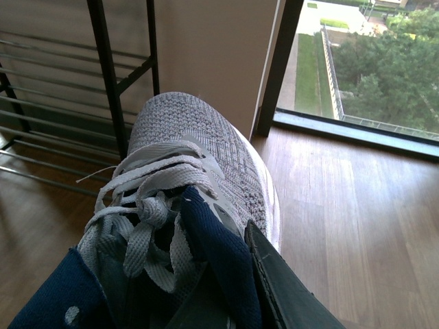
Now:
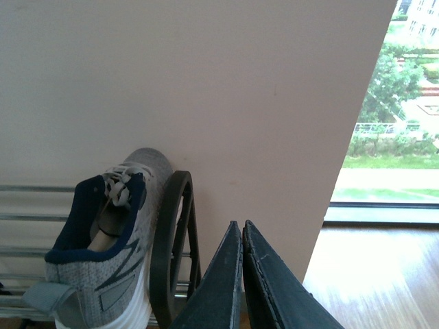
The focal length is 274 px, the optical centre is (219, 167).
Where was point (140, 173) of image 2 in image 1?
moved
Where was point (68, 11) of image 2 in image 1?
out of view
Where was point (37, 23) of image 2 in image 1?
out of view
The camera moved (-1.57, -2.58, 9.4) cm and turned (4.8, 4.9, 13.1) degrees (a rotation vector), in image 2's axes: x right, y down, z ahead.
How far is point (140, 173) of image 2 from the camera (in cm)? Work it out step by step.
Same point in image 1: it moved, so can't triangulate
Depth ~ 28.8 cm
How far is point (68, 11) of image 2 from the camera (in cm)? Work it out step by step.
Same point in image 1: out of view, so can't triangulate
Depth ~ 30.3 cm
